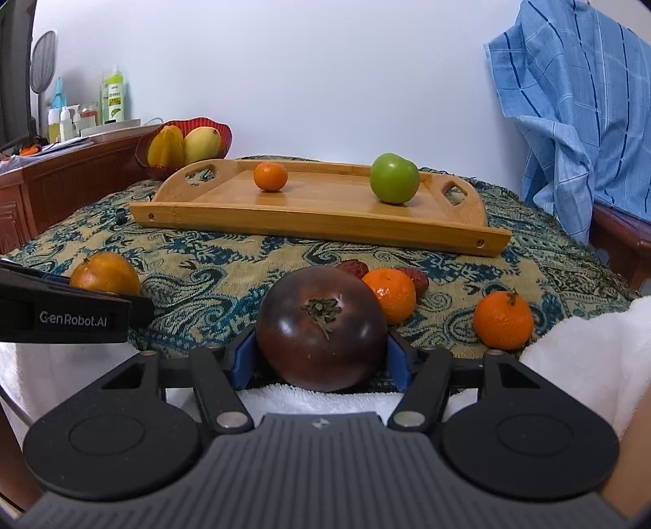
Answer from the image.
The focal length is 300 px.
Give me the direct distance from the bamboo tray at (x=326, y=201) to the dark purple tomato at (x=322, y=324). I need it in inches. A rough figure will do. Digits only.
10

check: width of the green apple at (x=394, y=175) < 1.3 inches? Write 1 for yes and 0 for no.
0

Planning a pinch grasp on the dark purple tomato at (x=322, y=324): how wide is it (inches)? A rough figure will do. Digits only.
2

Report the depth value at the bamboo tray at (x=326, y=201). I need it in inches. A rough figure will do. Digits only.
13

Any idea how far the green apple at (x=394, y=175) is from the patterned cloth at (x=206, y=283) (inches)? A rough figure will do. Digits only.
9

